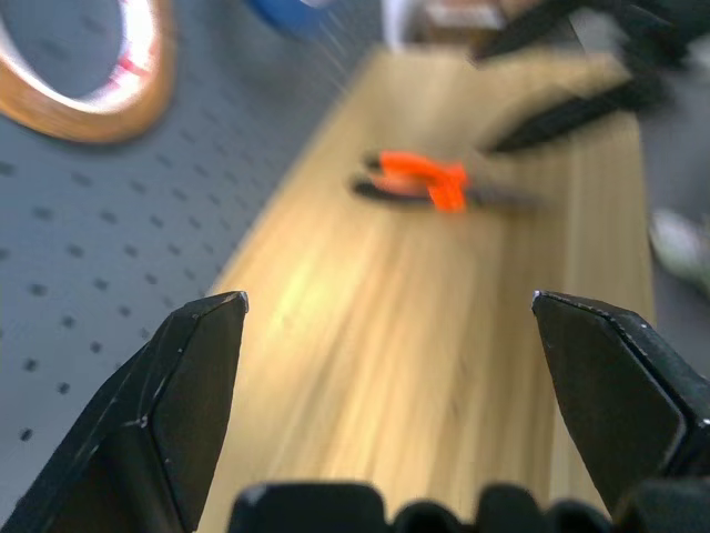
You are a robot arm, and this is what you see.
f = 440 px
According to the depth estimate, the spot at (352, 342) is 10.9 in from the camera.
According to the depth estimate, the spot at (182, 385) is 2.7 in from the camera.
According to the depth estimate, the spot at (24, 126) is 7.5 in from the camera.
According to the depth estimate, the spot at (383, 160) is 14.5 in from the camera.
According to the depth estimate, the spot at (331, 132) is 15.8 in from the camera.
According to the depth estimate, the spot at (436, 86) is 17.3 in from the camera.
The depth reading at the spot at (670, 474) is 2.5 in.
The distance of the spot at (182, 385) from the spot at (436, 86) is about 17.1 in.
